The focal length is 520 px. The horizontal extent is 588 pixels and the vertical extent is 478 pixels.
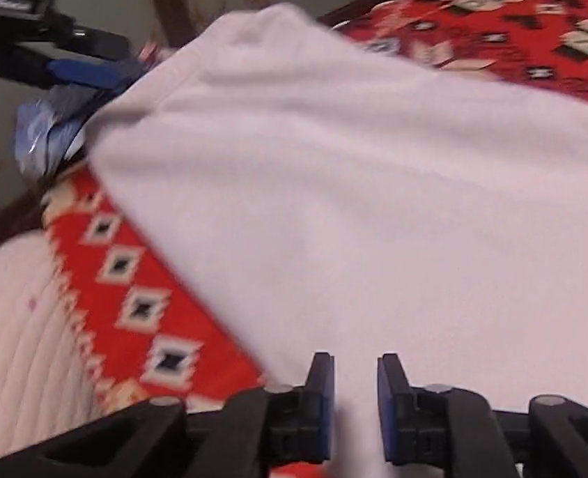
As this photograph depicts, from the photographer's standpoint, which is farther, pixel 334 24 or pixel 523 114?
pixel 334 24

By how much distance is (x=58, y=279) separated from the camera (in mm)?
327

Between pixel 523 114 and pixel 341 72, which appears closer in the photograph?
pixel 523 114

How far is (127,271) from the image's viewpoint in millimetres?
310

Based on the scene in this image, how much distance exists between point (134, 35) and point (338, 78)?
3.772 feet

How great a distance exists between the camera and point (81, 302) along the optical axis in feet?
1.000

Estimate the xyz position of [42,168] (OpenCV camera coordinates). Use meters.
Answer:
(-0.564, -0.154, 1.047)

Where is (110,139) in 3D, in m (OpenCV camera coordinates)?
(-0.144, -0.076, 0.380)

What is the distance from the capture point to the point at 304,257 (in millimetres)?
260

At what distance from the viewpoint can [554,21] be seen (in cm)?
39.9

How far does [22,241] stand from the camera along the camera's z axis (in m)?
0.361

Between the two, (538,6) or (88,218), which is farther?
(538,6)

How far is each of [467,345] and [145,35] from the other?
1.359 meters

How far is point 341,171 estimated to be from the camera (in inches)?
11.48

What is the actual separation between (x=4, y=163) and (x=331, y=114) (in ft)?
4.204

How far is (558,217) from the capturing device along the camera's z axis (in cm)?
23.9

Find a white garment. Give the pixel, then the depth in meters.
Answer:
(442,214), 0.258 meters

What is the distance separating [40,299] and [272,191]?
0.173 m
